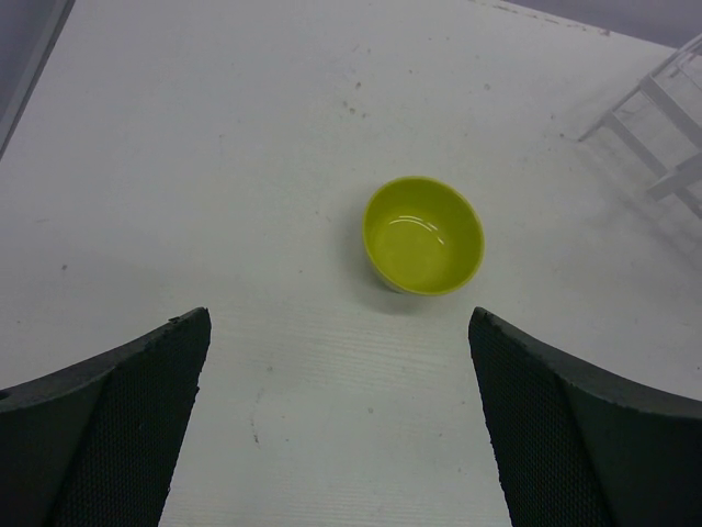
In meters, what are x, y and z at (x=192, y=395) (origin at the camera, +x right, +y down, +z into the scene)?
(-0.054, 0.042, 0.137)

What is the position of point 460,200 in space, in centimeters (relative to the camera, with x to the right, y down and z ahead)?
(9.4, -6.2, 39.5)

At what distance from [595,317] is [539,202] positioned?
13.7 centimetres

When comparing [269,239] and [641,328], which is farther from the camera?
[641,328]

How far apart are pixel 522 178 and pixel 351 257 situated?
225 millimetres

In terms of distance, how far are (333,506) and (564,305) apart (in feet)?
0.967

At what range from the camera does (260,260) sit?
1.280 ft

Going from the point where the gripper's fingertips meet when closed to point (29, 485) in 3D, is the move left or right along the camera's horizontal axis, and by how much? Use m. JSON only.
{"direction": "left", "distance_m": 0.045}

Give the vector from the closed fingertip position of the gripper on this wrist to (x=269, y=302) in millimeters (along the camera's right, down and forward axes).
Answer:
(-71, 7, 231)

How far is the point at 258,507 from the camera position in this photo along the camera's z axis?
326 millimetres

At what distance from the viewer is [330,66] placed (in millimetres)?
480

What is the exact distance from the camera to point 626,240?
0.484m

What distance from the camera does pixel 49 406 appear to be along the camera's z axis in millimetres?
73

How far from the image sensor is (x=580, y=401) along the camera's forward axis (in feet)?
0.249

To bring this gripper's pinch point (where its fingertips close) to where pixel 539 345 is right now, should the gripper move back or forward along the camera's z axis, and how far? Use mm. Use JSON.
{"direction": "back", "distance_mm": 40}

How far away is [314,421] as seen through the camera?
35.5 cm

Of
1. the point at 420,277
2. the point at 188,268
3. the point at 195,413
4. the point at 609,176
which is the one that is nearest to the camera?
the point at 195,413

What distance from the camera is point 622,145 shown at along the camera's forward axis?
53.3 centimetres

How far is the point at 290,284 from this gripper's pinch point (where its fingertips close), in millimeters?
246

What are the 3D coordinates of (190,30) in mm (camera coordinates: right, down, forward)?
(-182, -257, 459)

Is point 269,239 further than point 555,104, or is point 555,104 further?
point 555,104

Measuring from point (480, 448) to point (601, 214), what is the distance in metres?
0.302

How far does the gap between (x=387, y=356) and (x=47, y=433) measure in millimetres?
327

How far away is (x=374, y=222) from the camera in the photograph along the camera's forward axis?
1.312ft

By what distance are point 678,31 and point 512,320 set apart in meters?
0.548

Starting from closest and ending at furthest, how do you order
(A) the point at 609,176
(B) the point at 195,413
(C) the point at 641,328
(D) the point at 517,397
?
(D) the point at 517,397
(B) the point at 195,413
(C) the point at 641,328
(A) the point at 609,176
